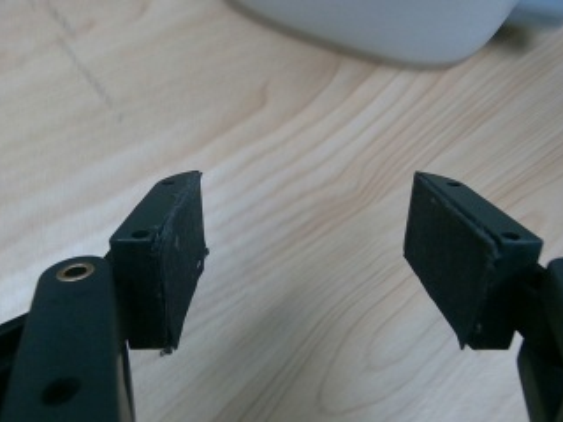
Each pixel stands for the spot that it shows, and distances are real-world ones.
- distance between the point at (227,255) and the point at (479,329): 3.7 inches.
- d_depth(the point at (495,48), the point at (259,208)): 2.8 inches.
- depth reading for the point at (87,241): 5.7 inches.
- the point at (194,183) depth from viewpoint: 4.1 inches.
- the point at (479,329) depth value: 3.0 inches.
